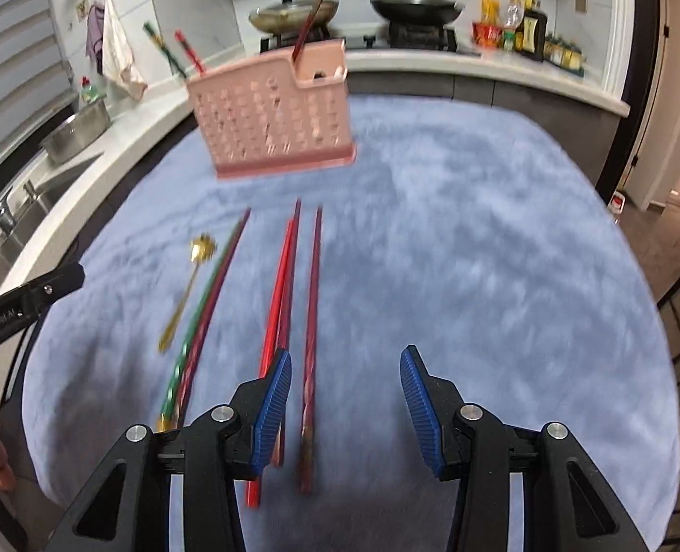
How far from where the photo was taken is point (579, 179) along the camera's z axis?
0.284 meters

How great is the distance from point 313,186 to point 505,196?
0.662ft

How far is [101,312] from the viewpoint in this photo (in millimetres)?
237

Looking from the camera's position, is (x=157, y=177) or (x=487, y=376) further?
(x=157, y=177)

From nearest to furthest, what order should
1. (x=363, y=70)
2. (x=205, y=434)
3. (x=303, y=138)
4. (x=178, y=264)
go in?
(x=205, y=434) < (x=178, y=264) < (x=303, y=138) < (x=363, y=70)

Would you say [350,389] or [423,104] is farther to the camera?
[423,104]

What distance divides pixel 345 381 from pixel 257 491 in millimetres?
91

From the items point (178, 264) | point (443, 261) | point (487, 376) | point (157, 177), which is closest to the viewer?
point (487, 376)

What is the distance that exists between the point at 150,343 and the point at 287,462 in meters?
0.154

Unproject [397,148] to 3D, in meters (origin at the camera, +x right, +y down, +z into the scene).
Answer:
(0.071, -0.157, 0.342)

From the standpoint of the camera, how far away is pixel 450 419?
7.5 cm

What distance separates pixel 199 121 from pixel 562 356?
1.409 feet

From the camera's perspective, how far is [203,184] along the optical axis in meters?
0.362

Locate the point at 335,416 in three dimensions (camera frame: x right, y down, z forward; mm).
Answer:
(-3, 85, 168)

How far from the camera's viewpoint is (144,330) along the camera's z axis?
222 millimetres

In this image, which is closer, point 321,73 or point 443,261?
point 443,261

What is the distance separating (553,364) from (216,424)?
201mm

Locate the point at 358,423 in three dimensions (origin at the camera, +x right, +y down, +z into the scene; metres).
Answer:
(0.011, 0.087, 0.162)

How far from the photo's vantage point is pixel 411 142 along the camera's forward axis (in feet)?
1.150

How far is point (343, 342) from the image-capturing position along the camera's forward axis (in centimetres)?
19.8

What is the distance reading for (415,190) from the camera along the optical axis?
0.930ft

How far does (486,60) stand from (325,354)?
88.3 centimetres

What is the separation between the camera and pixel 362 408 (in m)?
0.168
